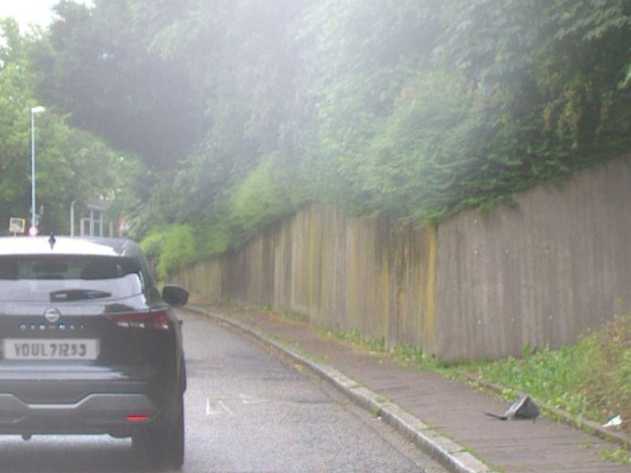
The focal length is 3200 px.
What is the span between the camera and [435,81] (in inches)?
1627

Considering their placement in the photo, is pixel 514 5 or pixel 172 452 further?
pixel 514 5

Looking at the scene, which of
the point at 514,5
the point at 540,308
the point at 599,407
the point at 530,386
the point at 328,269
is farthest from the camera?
the point at 328,269

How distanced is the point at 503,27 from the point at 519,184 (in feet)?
14.2

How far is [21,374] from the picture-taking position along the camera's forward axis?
68.2 feet

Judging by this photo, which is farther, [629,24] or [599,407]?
[629,24]

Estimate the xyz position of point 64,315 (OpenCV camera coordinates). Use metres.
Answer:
(-1.63, 0.51, 20.76)

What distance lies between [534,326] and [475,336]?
0.71 m

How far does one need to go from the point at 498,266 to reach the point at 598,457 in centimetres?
1596

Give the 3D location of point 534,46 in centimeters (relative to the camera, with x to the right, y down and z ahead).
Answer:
(228, -198, 3370)

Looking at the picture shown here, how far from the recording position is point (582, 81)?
3774 cm

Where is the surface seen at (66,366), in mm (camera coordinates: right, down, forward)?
(-1616, 845, 20804)

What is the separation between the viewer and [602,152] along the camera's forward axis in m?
38.2

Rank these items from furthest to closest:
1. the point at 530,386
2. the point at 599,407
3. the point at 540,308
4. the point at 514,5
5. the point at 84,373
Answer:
the point at 540,308 > the point at 514,5 > the point at 530,386 > the point at 599,407 > the point at 84,373

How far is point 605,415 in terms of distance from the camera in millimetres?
24917

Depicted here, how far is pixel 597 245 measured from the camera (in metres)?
38.0

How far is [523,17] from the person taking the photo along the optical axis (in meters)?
33.9

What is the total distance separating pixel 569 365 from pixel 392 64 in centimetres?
1251

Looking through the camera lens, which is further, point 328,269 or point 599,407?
point 328,269

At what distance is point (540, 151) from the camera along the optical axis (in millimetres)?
38070

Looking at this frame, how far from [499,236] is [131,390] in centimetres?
1754

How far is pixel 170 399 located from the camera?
68.1ft

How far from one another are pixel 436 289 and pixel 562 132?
4674 mm
